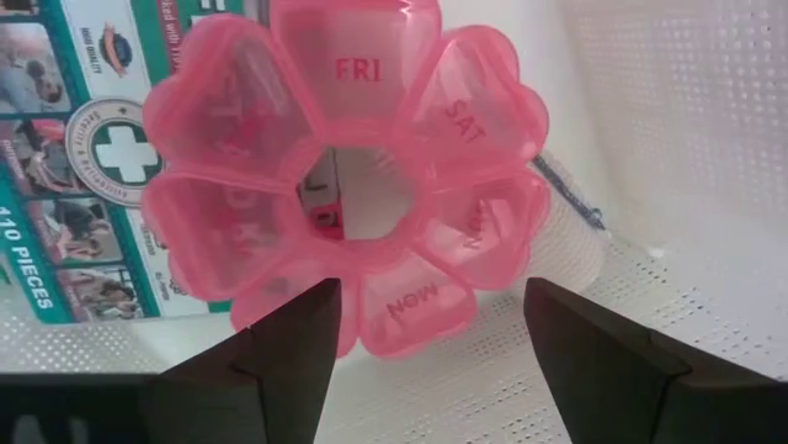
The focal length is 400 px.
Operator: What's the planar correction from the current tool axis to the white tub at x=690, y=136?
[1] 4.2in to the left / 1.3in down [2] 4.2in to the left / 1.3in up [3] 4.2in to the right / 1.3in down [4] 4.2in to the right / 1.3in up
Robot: [4] 4.2in to the right / 1.3in up
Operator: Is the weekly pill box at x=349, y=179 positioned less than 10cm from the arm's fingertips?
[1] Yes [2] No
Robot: [1] Yes
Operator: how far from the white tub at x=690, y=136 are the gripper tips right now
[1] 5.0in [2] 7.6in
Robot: [1] 5.0in
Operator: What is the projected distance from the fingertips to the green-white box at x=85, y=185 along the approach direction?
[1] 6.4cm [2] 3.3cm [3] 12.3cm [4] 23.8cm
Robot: [2] 3.3cm
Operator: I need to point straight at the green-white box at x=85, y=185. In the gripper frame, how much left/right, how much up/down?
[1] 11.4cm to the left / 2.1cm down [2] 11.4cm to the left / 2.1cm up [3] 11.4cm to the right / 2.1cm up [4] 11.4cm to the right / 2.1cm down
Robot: [2] 11.4cm to the left / 2.1cm up
